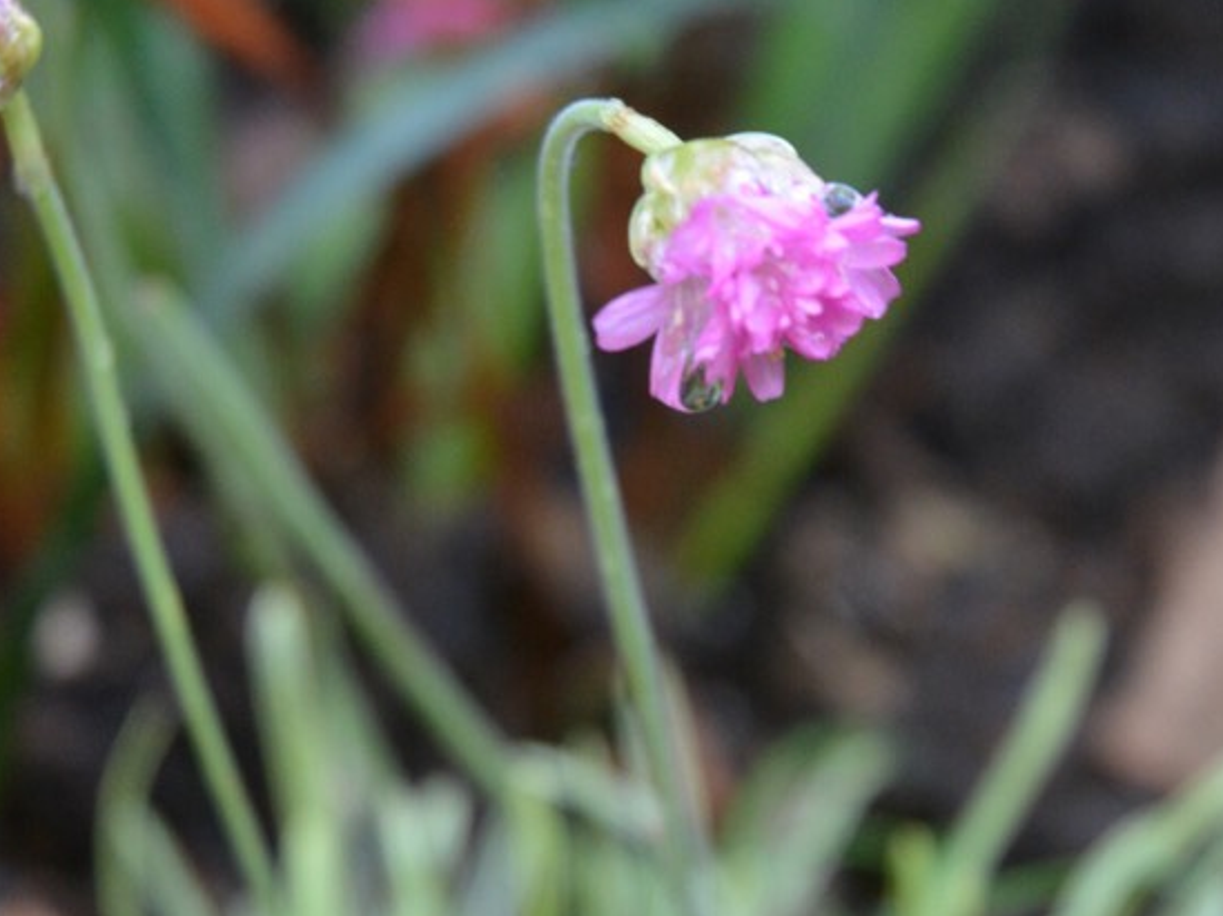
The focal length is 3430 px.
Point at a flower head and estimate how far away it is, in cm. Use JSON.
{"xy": [747, 268], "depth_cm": 21.3}
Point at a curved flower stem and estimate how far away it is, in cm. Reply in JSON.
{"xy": [627, 600], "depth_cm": 24.5}
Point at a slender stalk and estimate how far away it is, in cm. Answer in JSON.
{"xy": [163, 582], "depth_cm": 24.9}
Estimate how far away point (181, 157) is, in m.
0.371
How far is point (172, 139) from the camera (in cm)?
36.9
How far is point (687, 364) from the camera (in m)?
0.219
